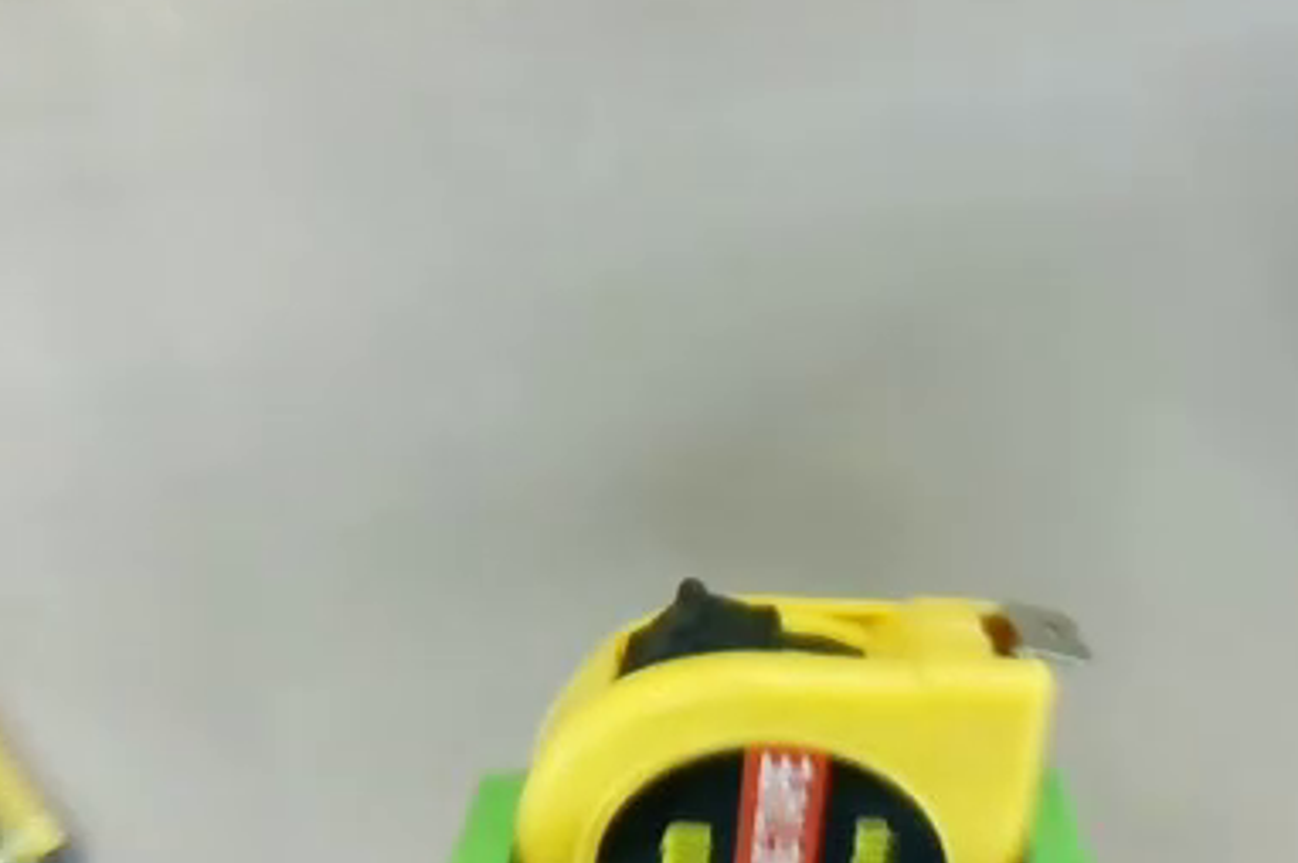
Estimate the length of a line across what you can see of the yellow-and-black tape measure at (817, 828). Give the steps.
Real size ~ 5.0 cm
Edges: (517, 808), (1023, 842)
Size in pixels = sqrt((1023 - 517)**2 + (842 - 808)**2) = 507 px
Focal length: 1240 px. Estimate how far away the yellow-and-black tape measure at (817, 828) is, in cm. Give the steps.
Depth = focal length * real size / size in pixels = 1240 * 5.0 / 507 = 12.2 cm
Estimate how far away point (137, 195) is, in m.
0.226
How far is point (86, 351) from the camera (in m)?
0.237
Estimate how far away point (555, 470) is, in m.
0.250
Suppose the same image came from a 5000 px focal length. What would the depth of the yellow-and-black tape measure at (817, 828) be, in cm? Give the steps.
Depth = focal length * real size / size in pixels = 5000 * 5.0 / 507 = 49.3 cm
